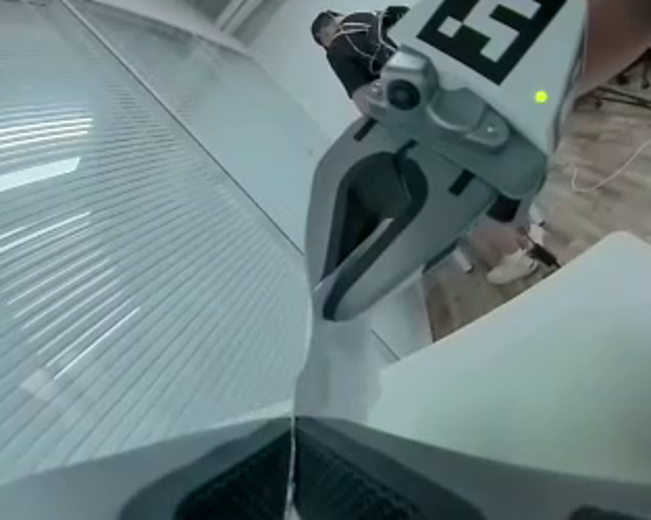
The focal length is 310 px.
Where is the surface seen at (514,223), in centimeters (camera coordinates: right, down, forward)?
(11.1, -2.1, 17.1)

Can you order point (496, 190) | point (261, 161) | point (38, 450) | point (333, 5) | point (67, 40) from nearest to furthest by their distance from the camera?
point (496, 190)
point (38, 450)
point (67, 40)
point (261, 161)
point (333, 5)

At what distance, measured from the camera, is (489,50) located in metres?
0.13

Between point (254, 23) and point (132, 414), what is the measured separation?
9.471ft

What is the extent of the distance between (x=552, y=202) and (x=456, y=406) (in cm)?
166.7

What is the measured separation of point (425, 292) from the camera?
1798 millimetres

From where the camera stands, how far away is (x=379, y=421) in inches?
12.24

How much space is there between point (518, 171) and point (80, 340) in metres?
0.50

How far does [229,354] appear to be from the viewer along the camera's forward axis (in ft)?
1.81

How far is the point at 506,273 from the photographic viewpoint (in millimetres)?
1361

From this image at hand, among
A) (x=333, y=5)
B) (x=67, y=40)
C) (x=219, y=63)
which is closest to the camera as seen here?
(x=67, y=40)

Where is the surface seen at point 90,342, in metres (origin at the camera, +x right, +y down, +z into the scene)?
(-0.327, 0.115, 0.361)

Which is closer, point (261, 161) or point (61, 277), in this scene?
point (61, 277)

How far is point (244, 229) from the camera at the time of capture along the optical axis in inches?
31.38

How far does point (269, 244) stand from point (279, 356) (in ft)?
1.07

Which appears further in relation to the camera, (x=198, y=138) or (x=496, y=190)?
(x=198, y=138)

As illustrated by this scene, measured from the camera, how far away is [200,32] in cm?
157.0

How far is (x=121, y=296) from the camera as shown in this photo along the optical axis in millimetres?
440

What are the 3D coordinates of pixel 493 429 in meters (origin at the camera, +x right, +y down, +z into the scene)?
(0.140, 0.136, 0.224)

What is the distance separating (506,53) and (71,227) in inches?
22.37

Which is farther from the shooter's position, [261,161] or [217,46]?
[217,46]

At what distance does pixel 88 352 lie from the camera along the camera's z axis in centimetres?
35.1

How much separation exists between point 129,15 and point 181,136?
0.85m
